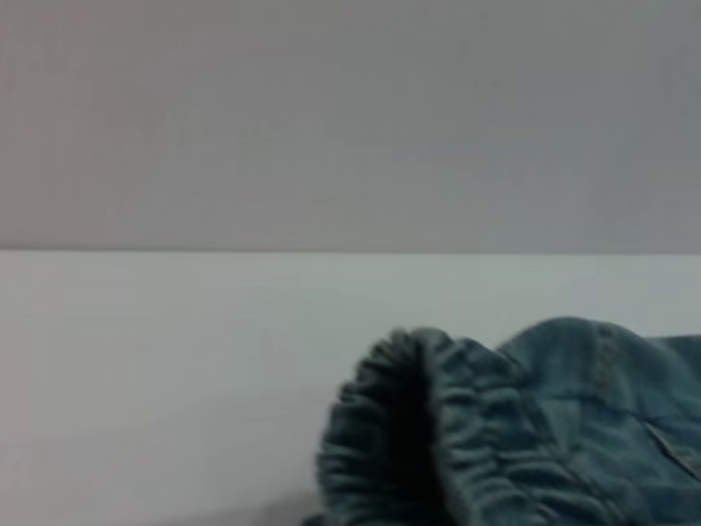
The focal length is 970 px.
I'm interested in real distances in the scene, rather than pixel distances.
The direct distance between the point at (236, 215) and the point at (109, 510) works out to eighteen centimetres.
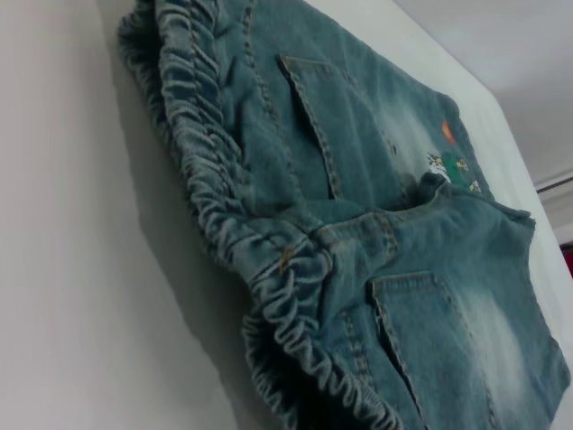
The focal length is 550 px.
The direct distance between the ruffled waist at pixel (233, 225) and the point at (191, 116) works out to five centimetres.
